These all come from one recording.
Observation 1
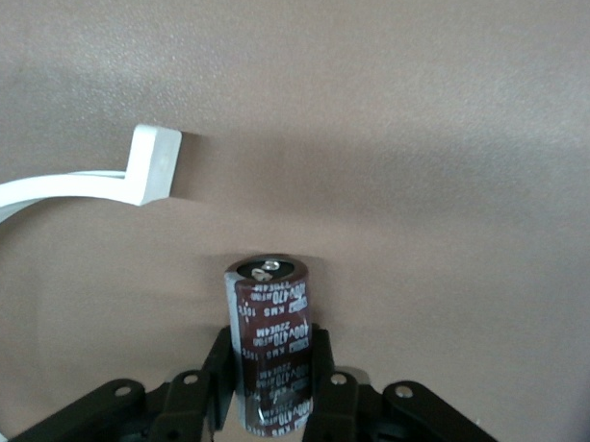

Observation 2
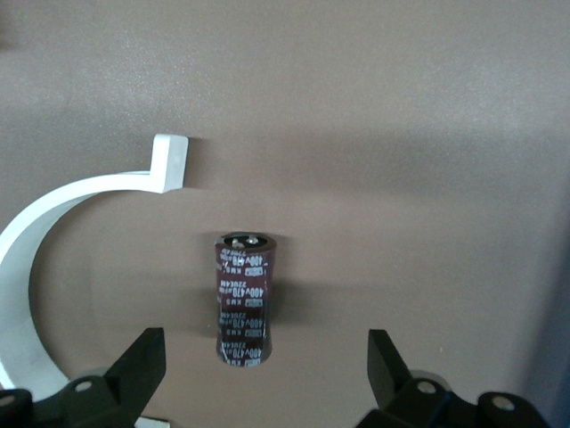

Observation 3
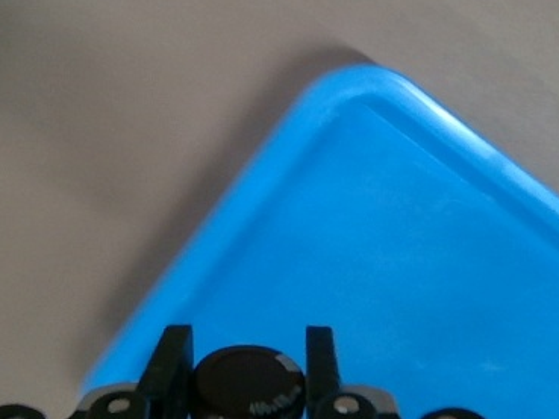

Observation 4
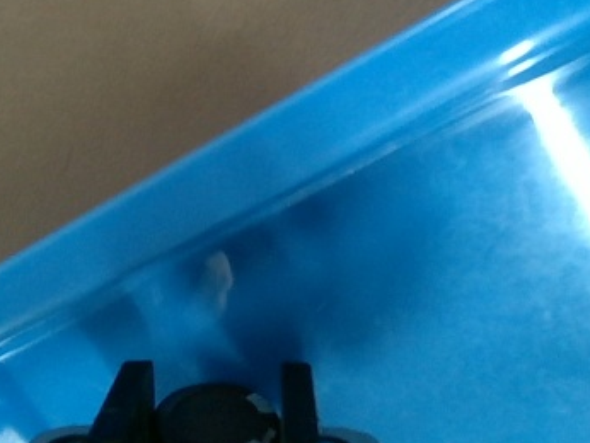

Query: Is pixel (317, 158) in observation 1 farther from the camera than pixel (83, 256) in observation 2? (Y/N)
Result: N
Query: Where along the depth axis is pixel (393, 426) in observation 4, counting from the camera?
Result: 162 millimeters
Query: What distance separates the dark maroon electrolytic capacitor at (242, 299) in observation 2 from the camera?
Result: 162 millimeters
